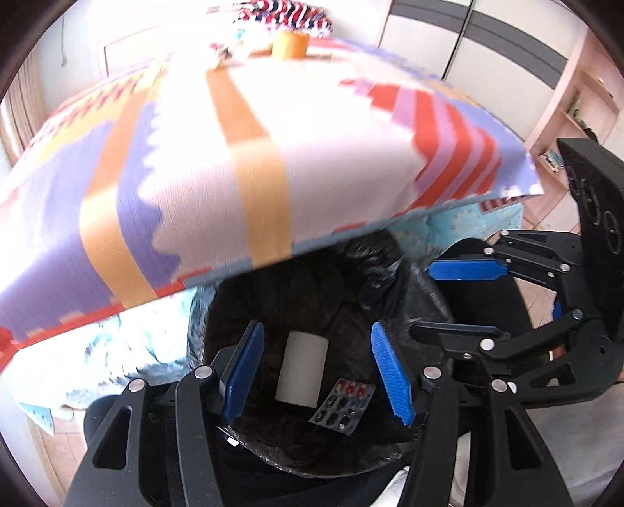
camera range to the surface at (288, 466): 135 millimeters
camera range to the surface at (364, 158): 133 millimeters
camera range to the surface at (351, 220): 156 millimeters
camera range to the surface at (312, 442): 196 millimeters
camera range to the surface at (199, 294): 187 millimeters
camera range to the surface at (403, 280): 236 millimeters
